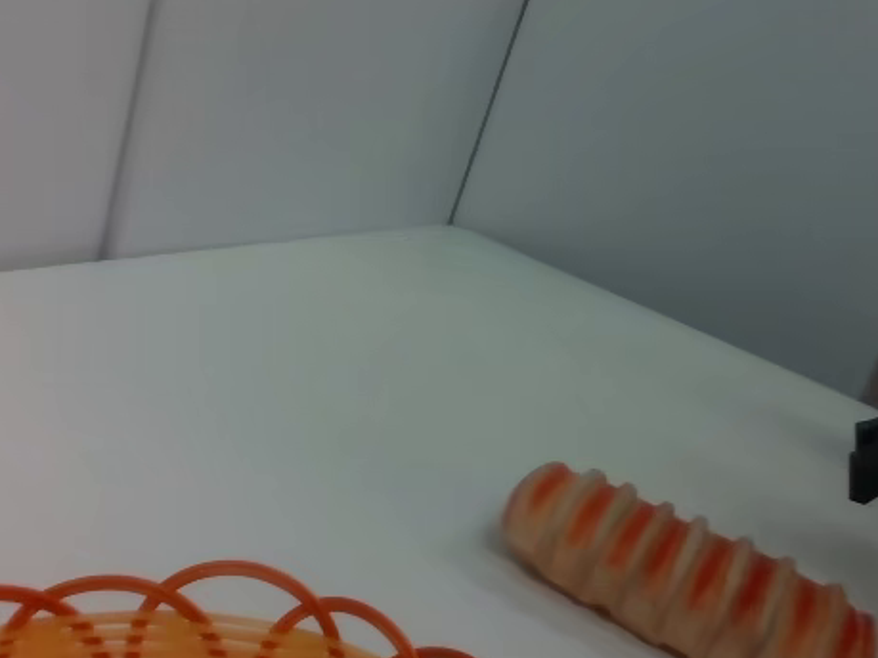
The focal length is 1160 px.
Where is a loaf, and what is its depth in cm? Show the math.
Pixel: (699, 593)
Edges: (664, 645), (715, 536)
Apparent span = √((715 - 664)² + (645 - 536)²) = 120 px
True span ≈ 4.2 cm
Distance from the camera = focal length × true span / apparent span = 1160 × 4.2 / 120 = 40.6 cm
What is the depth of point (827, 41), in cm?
79.6
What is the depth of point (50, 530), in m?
0.37
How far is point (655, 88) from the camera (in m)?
0.85
